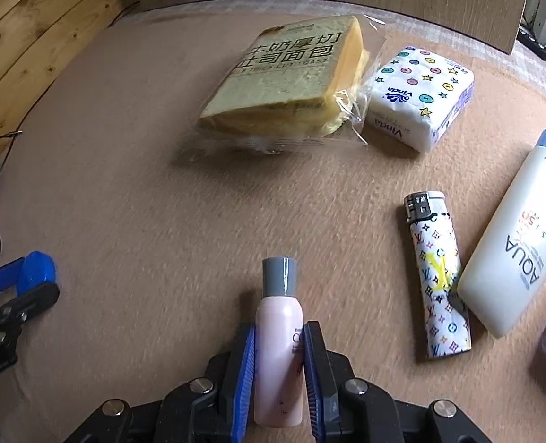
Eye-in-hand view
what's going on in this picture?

a gripper with black and blue fingers is around a small pink bottle with a grey cap on a brown surface, with a wrapped packet, a small patterned box, a patterned lighter and a white bottle nearby.

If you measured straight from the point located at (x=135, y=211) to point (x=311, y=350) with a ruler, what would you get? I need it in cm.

approx. 15.1 centimetres

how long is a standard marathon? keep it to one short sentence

a marathon is about 42.2 kilometres long.

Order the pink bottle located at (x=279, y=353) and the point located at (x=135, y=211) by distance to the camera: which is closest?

the pink bottle

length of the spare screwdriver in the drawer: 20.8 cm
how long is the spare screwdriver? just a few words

20.8 cm

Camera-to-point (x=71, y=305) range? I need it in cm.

approx. 16.9 centimetres

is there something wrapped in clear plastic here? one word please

yes

